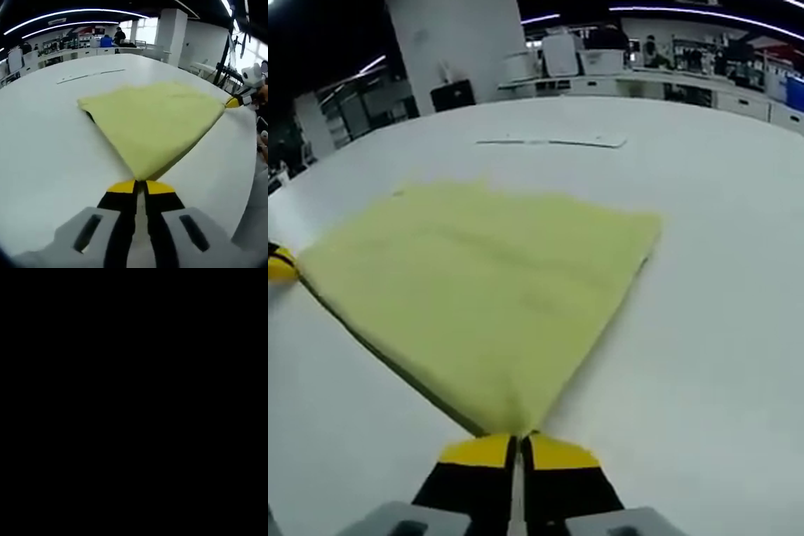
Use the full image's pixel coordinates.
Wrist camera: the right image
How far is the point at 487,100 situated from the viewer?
8.427 ft

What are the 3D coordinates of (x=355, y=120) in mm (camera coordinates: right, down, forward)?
(-3319, -2941, 4369)

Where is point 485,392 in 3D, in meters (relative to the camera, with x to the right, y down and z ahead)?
(-0.024, 0.061, 0.135)

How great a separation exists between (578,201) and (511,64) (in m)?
2.688

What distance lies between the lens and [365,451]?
0.404 ft

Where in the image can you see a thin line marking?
(550, 141)

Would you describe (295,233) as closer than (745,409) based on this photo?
No

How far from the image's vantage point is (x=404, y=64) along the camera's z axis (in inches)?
99.58

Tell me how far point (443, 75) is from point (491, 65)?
0.484 metres

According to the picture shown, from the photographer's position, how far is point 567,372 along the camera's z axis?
140 mm

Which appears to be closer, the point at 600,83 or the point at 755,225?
the point at 755,225

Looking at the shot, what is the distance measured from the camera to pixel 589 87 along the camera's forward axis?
6.564ft

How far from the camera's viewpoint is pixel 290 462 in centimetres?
11.4

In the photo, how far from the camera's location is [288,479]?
104 millimetres

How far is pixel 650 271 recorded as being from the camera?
0.661 ft

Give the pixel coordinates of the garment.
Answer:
(477, 288)

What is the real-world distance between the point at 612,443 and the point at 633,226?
0.541ft

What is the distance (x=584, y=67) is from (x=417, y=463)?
255.4cm

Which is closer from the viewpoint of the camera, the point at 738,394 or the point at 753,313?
the point at 738,394
